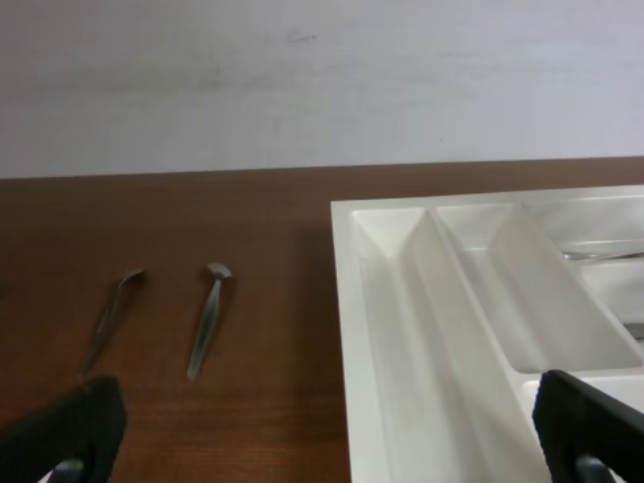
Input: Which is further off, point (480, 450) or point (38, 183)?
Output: point (38, 183)
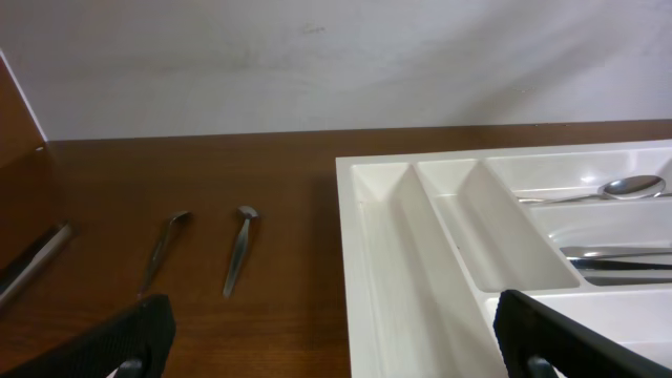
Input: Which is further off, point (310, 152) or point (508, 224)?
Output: point (310, 152)
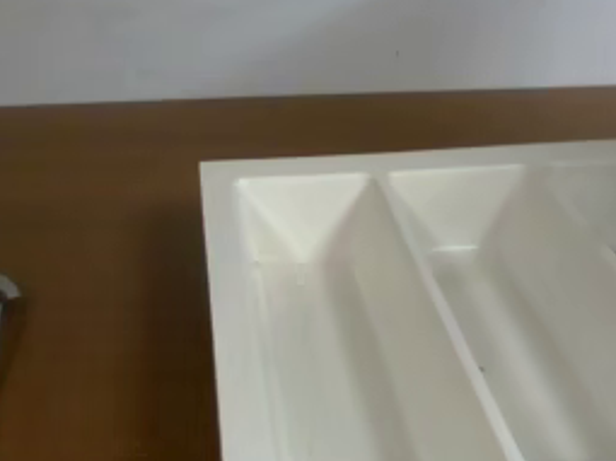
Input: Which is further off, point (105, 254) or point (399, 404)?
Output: point (105, 254)
